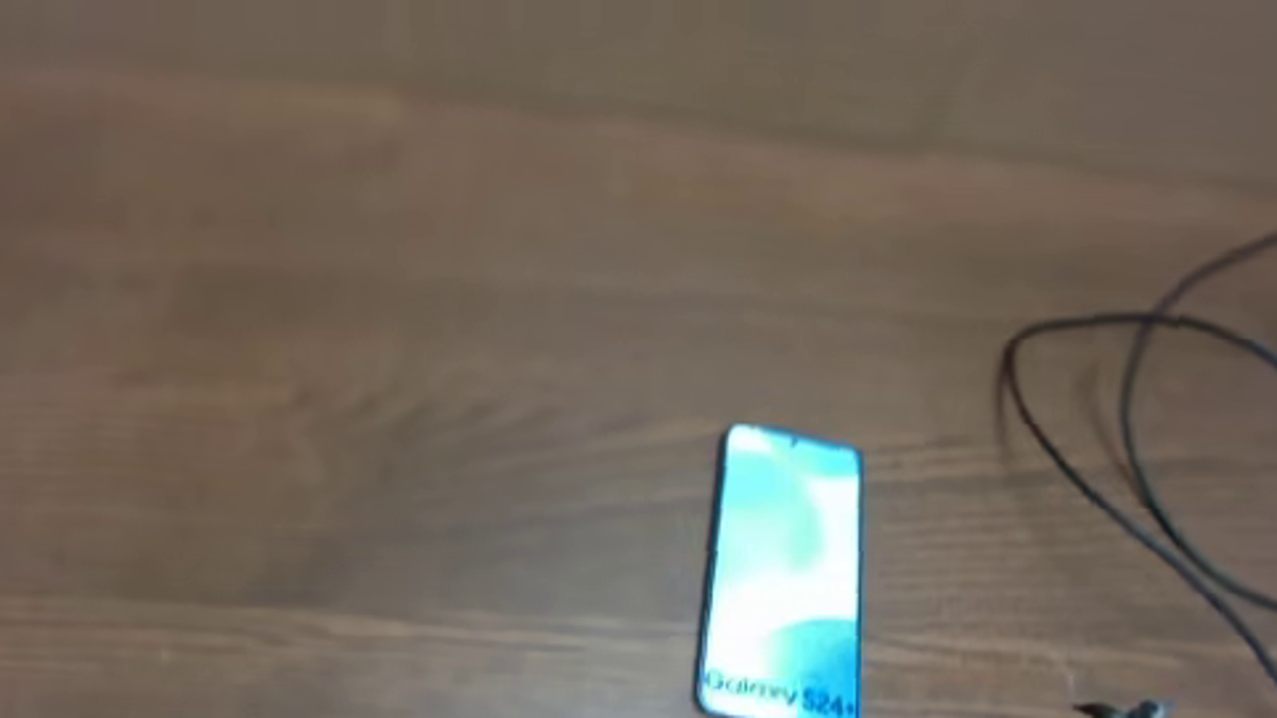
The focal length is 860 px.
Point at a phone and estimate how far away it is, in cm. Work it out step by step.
Pixel: (782, 600)
Edges: (710, 573), (858, 588)
Span in pixels = sqrt((858 - 710)^2 + (588 - 573)^2) = 149 px
Physical span: about 7.4 cm
Distance = focal length * physical span / span in pixels = 860 * 7.4 / 149 = 42.7 cm
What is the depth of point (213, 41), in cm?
55.0
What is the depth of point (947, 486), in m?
0.472
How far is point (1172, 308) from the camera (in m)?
0.571
